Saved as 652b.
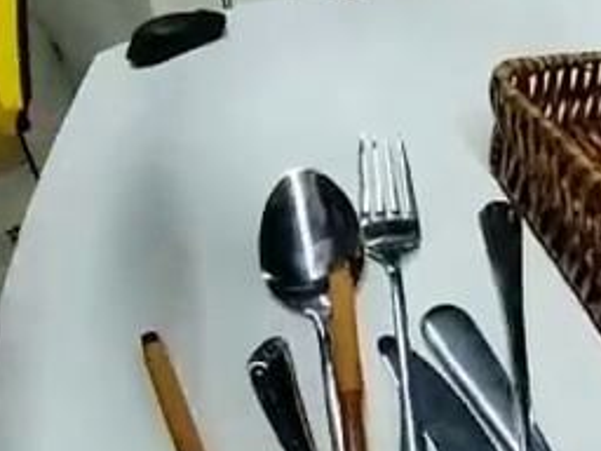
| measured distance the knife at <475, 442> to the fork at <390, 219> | 11 centimetres |
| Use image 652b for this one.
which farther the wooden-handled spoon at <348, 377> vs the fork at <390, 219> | the fork |
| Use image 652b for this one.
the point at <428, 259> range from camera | 20 centimetres |
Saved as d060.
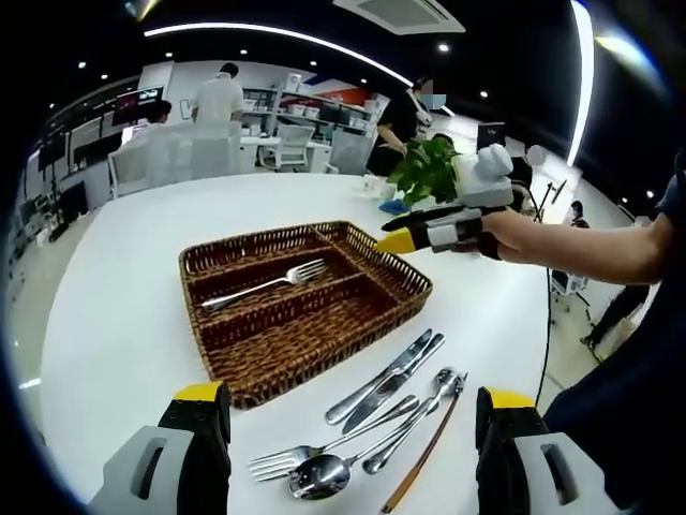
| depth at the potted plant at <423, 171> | 61 centimetres |
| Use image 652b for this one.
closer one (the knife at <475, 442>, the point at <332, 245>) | the knife at <475, 442> |
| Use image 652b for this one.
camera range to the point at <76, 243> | 26 centimetres |
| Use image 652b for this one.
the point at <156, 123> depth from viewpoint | 34 centimetres |
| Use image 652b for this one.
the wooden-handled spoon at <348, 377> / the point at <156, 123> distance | 25 centimetres |
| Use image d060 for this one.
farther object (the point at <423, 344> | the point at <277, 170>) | the point at <277, 170> |
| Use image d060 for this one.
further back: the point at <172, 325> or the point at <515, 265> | the point at <515, 265> |
